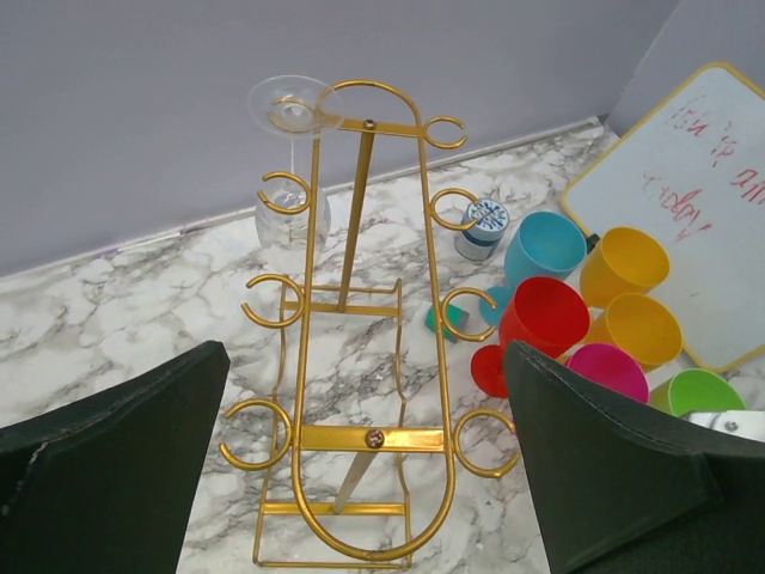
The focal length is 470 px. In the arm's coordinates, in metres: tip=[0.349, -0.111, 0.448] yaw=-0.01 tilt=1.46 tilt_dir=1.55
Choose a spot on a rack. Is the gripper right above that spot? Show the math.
Rack: pixel (304, 437)
Spot straight below the gripper: (347, 439)
Error right in the image ≈ -0.021 m
Error up in the image ≈ 0.000 m
Image right, in the arm's axes = (cos(yaw), sin(yaw)) = (cos(-0.01), sin(-0.01)) = (1.000, -0.010)
Image up, in the arm's axes = (-sin(yaw), cos(yaw)) = (0.010, 1.000)
Move = error right × image right + error up × image up = -0.021 × (1.000, -0.010) + 0.000 × (0.010, 1.000) = (-0.021, 0.000) m
New position = tip + move = (0.349, -0.111) + (-0.021, 0.000) = (0.328, -0.111) m
Length of the move = √((-0.021)² + 0.000²) = 0.021 m
Lined up (within 0.02 m)? 0.021 ≥ 0.02, so no
